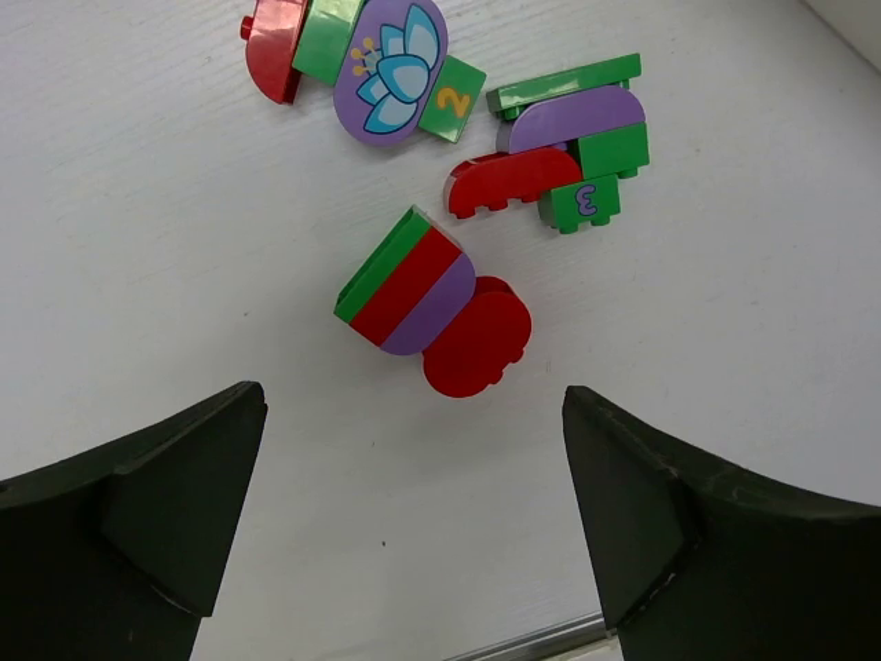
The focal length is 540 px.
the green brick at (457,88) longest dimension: 1.2 inches
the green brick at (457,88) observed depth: 9.1 inches
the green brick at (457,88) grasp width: 0.7 inches
